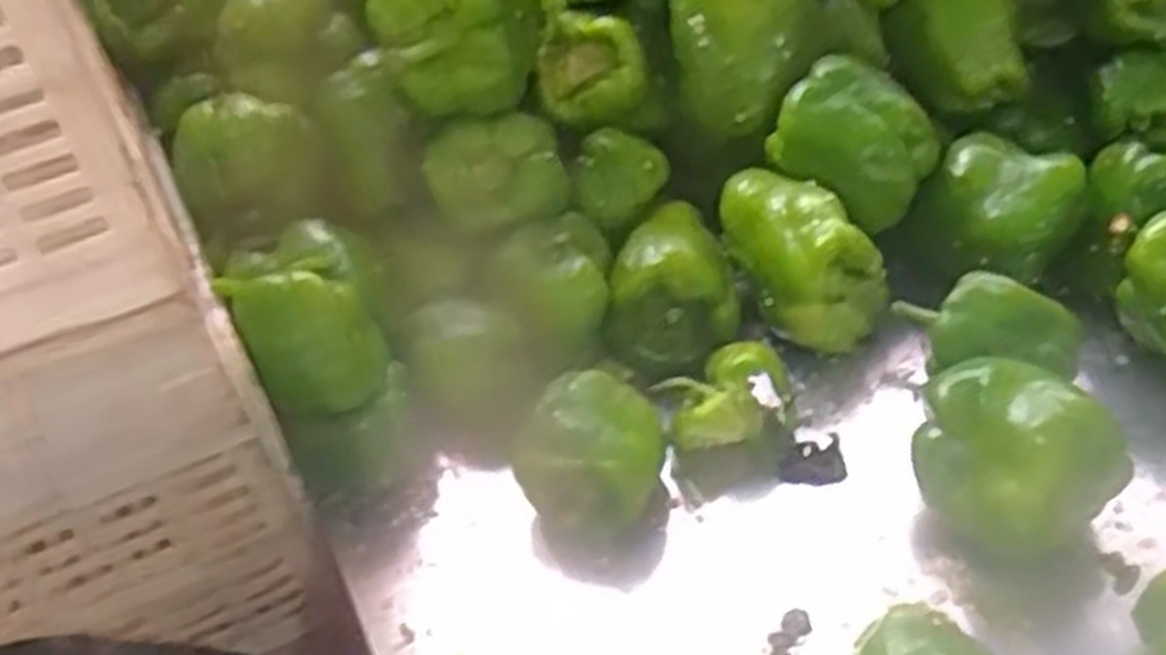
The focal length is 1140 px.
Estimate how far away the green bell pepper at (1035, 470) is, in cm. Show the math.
Opposite edges: (911, 460), (1132, 460)
True size ~ 11.7 cm
Size in pixels = 1132 - 911 = 221 px
Depth = focal length * true size / size in pixels = 1140 * 11.7 / 221 = 60.4 cm
